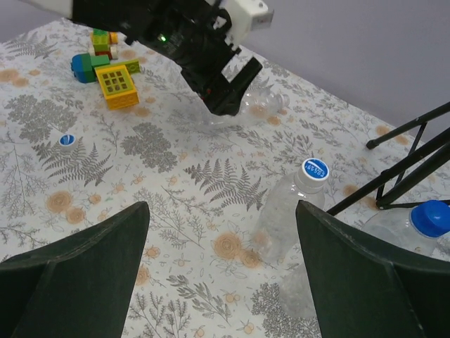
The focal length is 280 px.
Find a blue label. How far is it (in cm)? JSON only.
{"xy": [316, 168], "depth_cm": 28.3}
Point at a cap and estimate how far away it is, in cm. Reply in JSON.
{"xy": [430, 217], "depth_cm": 23.8}
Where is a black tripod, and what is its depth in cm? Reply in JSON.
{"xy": [432, 163], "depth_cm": 38.6}
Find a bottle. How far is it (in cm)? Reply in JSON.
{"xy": [275, 235], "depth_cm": 36.8}
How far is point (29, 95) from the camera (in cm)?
57.9
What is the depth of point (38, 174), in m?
0.481
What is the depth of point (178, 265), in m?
0.422
